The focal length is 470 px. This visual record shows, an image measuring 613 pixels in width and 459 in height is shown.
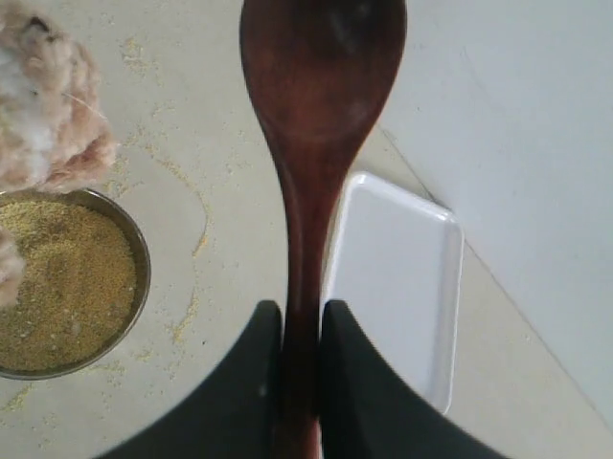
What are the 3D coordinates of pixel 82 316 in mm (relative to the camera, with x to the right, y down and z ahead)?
(-166, 80, 356)

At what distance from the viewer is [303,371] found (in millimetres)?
102

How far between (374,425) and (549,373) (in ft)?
2.336

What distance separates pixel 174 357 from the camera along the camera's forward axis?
42.5cm

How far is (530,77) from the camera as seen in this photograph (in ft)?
1.475

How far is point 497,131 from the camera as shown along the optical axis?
51.1 cm

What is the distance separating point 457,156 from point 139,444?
555 millimetres

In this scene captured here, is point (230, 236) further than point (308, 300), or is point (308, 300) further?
point (230, 236)

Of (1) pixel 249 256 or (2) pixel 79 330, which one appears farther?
(1) pixel 249 256

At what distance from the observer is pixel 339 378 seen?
0.090 metres

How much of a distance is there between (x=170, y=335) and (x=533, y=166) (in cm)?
40.8

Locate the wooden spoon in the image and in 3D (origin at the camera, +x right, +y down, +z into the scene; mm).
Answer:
(321,86), at (4, -27, 104)

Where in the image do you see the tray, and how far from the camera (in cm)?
[397,288], 56.6 cm

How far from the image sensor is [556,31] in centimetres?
40.7

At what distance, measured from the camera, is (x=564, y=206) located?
517 mm

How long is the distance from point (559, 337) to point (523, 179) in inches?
10.70

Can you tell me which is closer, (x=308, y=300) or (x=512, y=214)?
(x=308, y=300)

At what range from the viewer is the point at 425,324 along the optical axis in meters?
0.575

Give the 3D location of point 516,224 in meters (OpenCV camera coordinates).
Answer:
(0.258, 0.018, 0.578)
